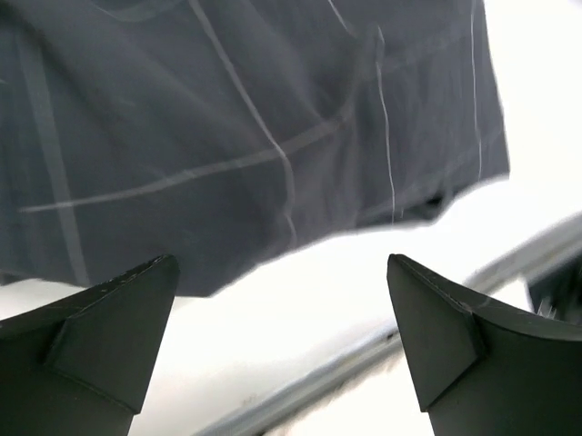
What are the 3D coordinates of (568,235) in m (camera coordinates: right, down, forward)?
(0.346, 0.016, 0.442)

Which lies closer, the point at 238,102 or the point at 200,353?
the point at 238,102

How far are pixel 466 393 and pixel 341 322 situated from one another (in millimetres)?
251

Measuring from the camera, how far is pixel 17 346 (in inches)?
2.59

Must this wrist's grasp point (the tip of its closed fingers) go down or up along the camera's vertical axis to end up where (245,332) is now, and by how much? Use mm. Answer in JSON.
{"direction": "down", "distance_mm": 75}

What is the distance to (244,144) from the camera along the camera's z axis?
0.676ft

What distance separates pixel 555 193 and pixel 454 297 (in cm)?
43.9

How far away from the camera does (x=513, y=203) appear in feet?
1.330

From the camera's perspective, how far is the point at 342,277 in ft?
1.076

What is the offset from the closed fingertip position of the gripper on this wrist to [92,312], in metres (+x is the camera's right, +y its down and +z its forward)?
(-0.045, 0.006, -0.060)

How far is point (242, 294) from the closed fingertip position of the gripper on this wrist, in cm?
15.5

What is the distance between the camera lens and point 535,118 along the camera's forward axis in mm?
413

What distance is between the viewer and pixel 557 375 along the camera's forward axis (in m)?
0.055

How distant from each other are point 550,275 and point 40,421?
51.6cm

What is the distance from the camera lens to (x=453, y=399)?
0.090 m

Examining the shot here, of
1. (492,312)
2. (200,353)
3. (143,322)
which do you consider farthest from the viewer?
(200,353)

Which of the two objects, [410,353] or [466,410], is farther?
[410,353]

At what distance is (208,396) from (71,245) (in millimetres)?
172

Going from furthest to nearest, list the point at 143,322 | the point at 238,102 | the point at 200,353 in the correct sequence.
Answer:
1. the point at 200,353
2. the point at 238,102
3. the point at 143,322

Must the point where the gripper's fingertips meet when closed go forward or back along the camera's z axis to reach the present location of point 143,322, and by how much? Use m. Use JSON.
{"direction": "back", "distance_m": 0.030}

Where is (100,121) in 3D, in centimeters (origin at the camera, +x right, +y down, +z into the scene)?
(-9.7, -5.1, 17.6)

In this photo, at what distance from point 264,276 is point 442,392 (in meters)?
0.214

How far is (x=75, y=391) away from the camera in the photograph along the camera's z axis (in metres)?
0.083

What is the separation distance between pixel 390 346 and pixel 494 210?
0.193 m

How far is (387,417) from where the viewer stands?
0.348 metres

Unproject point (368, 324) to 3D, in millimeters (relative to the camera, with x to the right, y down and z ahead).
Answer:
(72, 97, 340)

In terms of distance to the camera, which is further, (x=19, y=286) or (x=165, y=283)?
(x=19, y=286)
